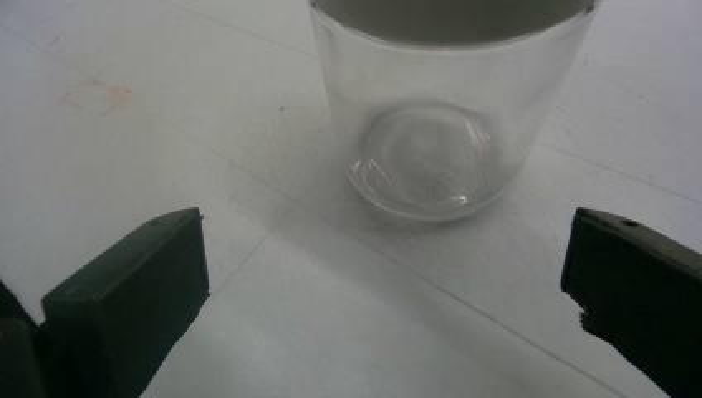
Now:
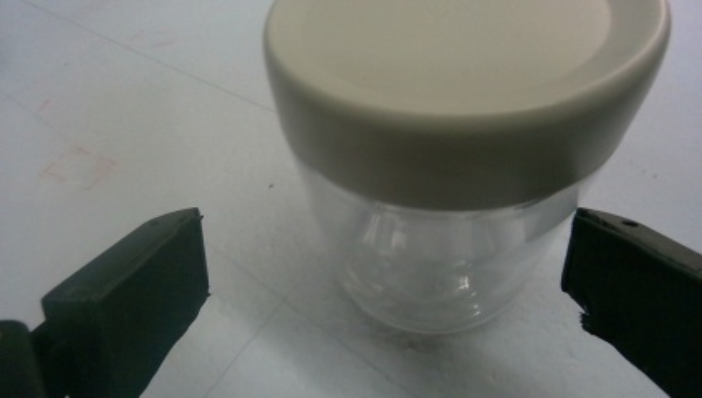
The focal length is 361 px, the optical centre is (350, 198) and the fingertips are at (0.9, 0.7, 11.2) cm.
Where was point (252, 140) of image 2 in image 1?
[262, 69]
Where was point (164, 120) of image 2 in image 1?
[175, 53]
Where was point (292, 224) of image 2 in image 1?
[303, 141]
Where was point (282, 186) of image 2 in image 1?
[292, 109]
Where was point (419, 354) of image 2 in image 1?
[421, 242]
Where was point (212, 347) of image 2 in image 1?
[233, 241]
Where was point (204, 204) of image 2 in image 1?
[218, 125]
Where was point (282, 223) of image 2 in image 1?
[293, 139]
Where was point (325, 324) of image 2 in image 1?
[336, 220]
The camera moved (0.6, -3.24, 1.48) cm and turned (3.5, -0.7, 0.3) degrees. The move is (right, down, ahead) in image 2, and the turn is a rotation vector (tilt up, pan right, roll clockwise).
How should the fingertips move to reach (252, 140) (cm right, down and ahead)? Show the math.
Same point in image 1: (262, 69)
Lens distortion: small
Without the rotation = (262, 69) rotated by (-3.5, 0.7, -0.3) degrees = (268, 94)
Shift in y = 94 - 140 = -46 px
Pixels from centre = 94 - 198 = -104 px
Depth = (focal length * move down - pixels from centre * move ahead) / shift = (361 * (-3.24) - (-104) * 1.48) / (-46) = (-1169.64 - (-153.92)) / (-46) = -1015.72 / (-46) = 22.1 cm
Right of the camera = (x - centre x) * depth / focal length = (252 - 350) * 22.1 / 361 = -6.0 cm
Down from the camera = (y - centre y) * depth / focal length = (140 - 198) * 22.1 / 361 = -3.6 cm
From the fingertips = (right, down, depth) - fingertips = (-6.0, -3.6, 22.1) - (0.9, 0.7, 11.2) = (-6.9, -4.3, 10.9) cm
Is that point where the fingertips would close? no
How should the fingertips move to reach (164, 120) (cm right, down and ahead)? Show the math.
Same point in image 1: (175, 53)
Lens distortion: small
Without the rotation = (175, 53) rotated by (-3.5, 0.7, -0.3) degrees = (184, 80)
Shift in y = 80 - 120 = -40 px
Pixels from centre = 80 - 198 = -118 px
Depth = (focal length * move down - pixels from centre * move ahead) / shift = (361 * (-3.24) - (-118) * 1.48) / (-40) = (-1169.64 - (-174.64)) / (-40) = -995 / (-40) = 24.9 cm
Right of the camera = (x - centre x) * depth / focal length = (164 - 350) * 24.9 / 361 = -12.8 cm
Down from the camera = (y - centre y) * depth / focal length = (120 - 198) * 24.9 / 361 = -5.4 cm
From the fingertips = (right, down, depth) - fingertips = (-12.8, -5.4, 24.9) - (0.9, 0.7, 11.2) = (-13.7, -6.1, 13.7) cm
Is that point where the fingertips would close? no
